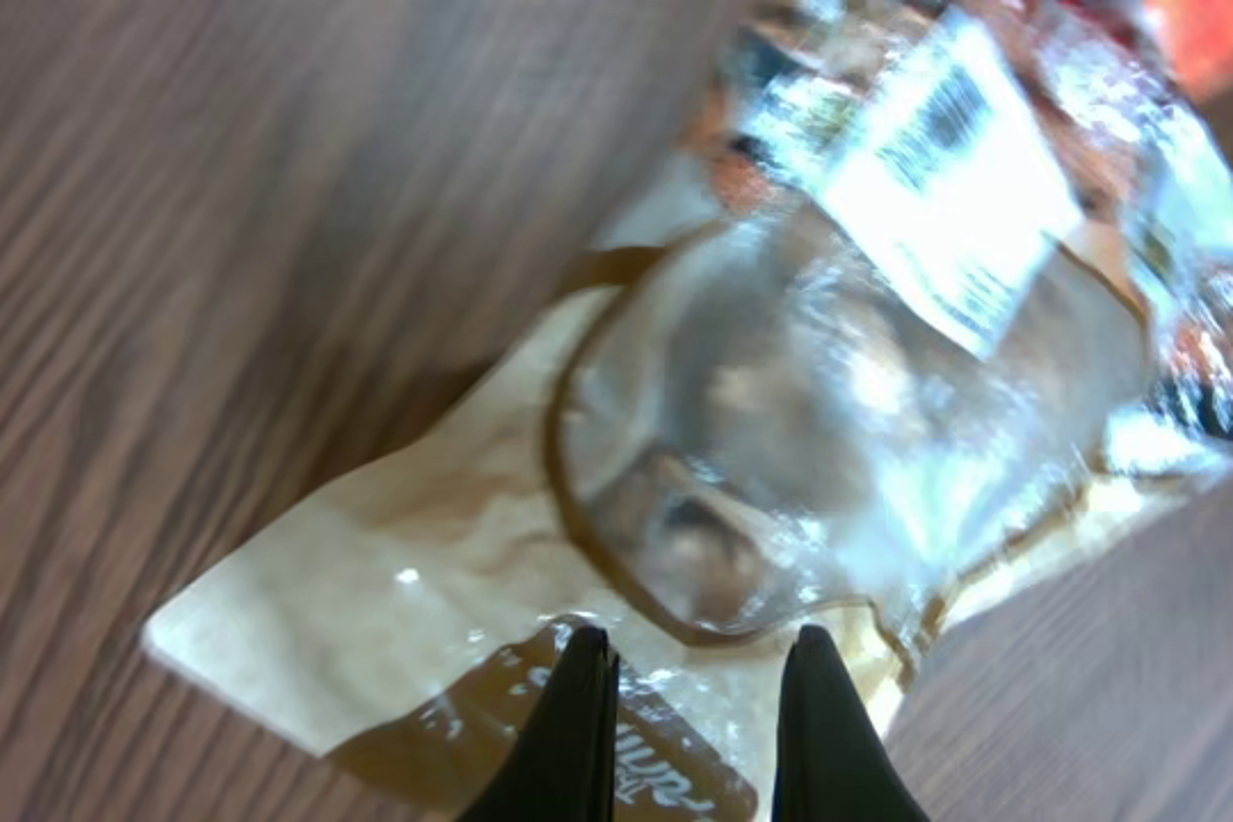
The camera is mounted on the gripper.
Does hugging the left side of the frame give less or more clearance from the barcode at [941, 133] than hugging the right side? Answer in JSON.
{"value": "more"}

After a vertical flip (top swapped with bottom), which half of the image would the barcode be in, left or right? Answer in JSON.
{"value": "right"}

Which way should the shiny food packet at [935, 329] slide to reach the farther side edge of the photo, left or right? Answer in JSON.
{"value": "left"}

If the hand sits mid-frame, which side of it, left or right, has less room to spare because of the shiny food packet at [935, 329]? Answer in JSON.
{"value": "right"}

